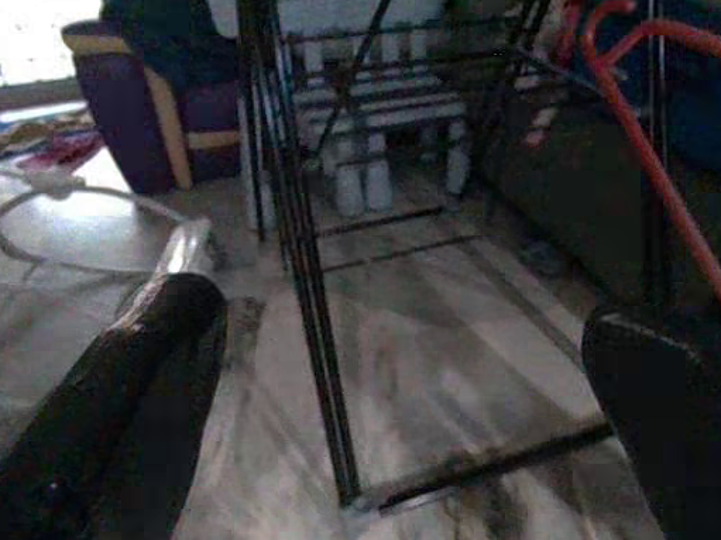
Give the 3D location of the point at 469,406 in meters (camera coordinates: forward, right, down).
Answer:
(1.020, 0.196, 0.247)

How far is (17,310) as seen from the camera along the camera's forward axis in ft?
4.021

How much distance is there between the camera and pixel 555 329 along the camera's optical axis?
1.173 metres

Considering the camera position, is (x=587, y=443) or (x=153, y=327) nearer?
(x=153, y=327)

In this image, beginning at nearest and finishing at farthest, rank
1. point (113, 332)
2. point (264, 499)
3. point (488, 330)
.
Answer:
1. point (113, 332)
2. point (264, 499)
3. point (488, 330)

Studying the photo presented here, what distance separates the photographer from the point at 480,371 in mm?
1084

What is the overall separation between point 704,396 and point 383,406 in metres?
0.977

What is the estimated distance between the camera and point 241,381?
107.6cm

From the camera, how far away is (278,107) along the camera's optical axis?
2.237ft

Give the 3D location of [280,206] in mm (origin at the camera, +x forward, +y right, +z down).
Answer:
(719, -100, -78)

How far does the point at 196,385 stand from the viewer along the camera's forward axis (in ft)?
0.285

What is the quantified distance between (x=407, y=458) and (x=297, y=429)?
19.8 centimetres

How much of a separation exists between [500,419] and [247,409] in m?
0.449

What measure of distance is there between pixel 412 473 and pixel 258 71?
0.646 metres

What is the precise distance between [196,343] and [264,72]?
65.2cm

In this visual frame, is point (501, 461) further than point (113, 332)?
Yes

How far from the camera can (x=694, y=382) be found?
0.242 ft

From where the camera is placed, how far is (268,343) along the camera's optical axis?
3.777 feet

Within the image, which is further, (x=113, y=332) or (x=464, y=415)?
(x=464, y=415)

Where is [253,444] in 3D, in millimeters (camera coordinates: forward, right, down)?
(969, -181, 298)

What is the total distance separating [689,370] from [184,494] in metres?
0.075

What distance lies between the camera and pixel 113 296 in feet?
4.137

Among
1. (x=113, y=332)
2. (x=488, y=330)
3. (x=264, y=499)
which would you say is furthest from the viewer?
(x=488, y=330)
